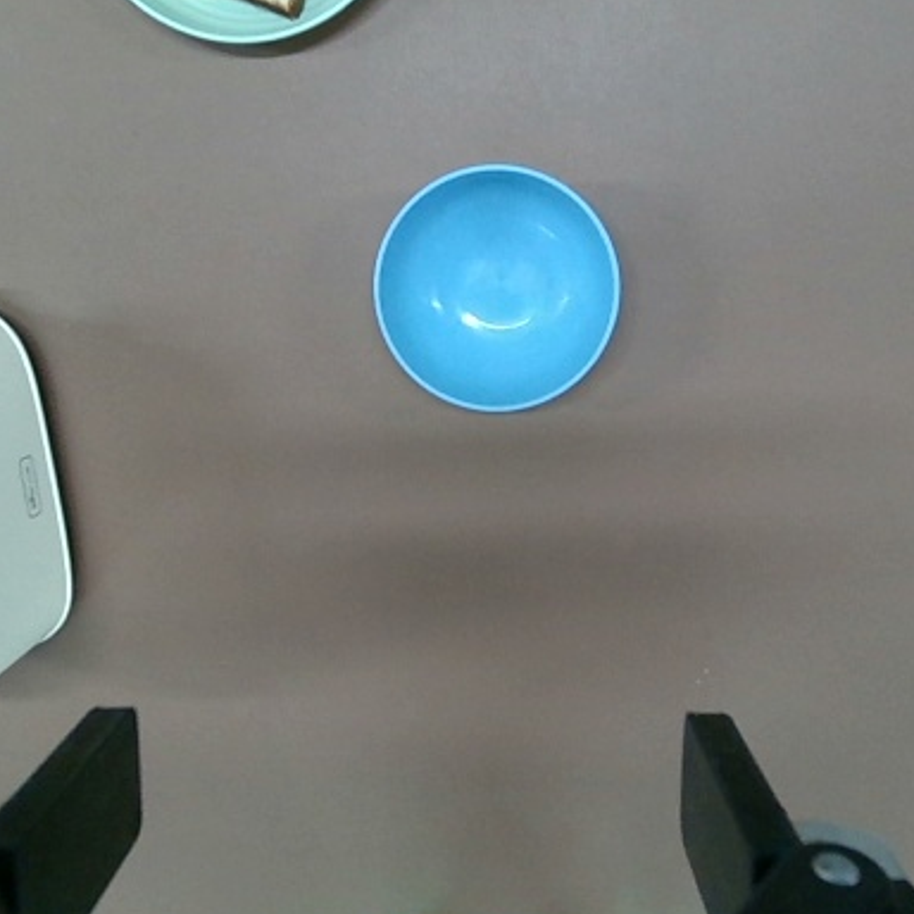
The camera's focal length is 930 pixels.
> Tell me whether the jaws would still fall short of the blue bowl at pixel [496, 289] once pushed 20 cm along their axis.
Yep
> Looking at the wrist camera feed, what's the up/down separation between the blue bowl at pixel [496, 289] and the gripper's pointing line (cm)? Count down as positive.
-8.4
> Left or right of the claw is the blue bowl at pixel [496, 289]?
right
